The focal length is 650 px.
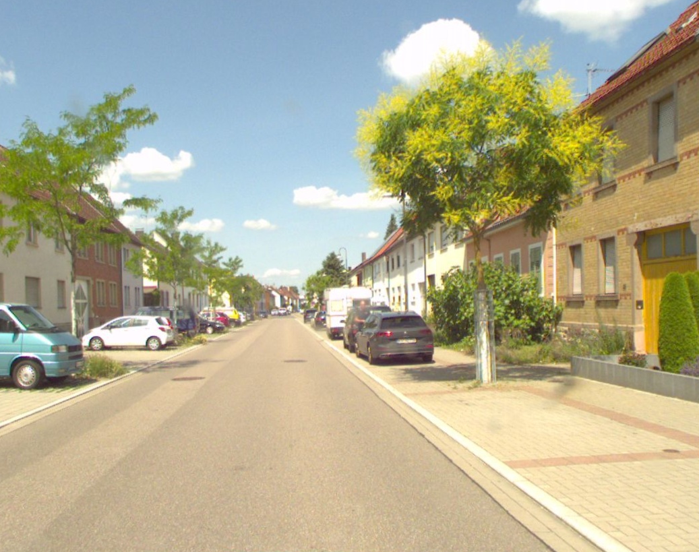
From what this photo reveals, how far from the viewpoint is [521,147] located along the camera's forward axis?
11309 mm

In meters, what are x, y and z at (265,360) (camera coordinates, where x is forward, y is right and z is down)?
(21.34, -2.92, 2.78)

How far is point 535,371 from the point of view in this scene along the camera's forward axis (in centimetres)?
1662

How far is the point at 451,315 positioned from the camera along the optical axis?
23.6m

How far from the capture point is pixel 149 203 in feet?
56.9

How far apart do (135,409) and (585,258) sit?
1455 cm

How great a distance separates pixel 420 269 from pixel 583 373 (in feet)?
109

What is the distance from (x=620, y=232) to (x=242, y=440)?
13.7m

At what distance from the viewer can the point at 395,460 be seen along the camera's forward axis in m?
6.77

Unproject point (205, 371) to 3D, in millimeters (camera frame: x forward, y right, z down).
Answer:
(17661, -4083, 2607)

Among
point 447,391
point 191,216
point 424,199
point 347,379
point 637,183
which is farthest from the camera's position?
point 191,216

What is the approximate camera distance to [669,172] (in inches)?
628

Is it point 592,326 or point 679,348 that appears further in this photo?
point 592,326

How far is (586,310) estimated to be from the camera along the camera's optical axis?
20205 millimetres

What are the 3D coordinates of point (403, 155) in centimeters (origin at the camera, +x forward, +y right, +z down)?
(1223, 88, -215)

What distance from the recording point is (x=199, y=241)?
33416 millimetres

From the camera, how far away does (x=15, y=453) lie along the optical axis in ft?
22.2

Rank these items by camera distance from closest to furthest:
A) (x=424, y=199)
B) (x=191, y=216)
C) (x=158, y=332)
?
(x=424, y=199) < (x=158, y=332) < (x=191, y=216)

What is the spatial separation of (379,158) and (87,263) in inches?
1222

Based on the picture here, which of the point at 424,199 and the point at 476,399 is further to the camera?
the point at 424,199

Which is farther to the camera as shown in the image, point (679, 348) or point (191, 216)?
point (191, 216)

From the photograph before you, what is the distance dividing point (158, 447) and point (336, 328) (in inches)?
1020

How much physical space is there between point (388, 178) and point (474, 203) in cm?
165
